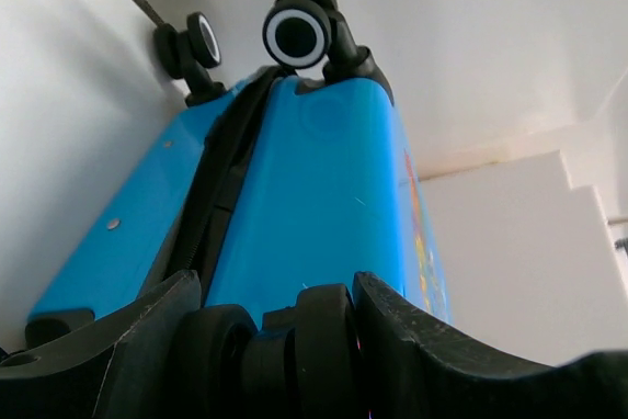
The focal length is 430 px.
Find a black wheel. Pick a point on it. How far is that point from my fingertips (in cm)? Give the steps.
Where the fingertips would meet: at (270, 281), depth ≈ 14.9 cm
Black wheel: at (204, 43), depth ≈ 40.4 cm
Ahead = object depth − fingertip depth = 40.4 − 14.9 = 25.5 cm
Right of the fingertips ≈ -7.3 cm
Down from the fingertips ≈ -20.0 cm
Distance = √(ahead² + right² + down²) = √(25.5² + (-7.3)² + (-20.0)²) = 33.2 cm
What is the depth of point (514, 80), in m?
0.596
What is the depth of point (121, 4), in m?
0.379
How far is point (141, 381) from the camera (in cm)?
9.0
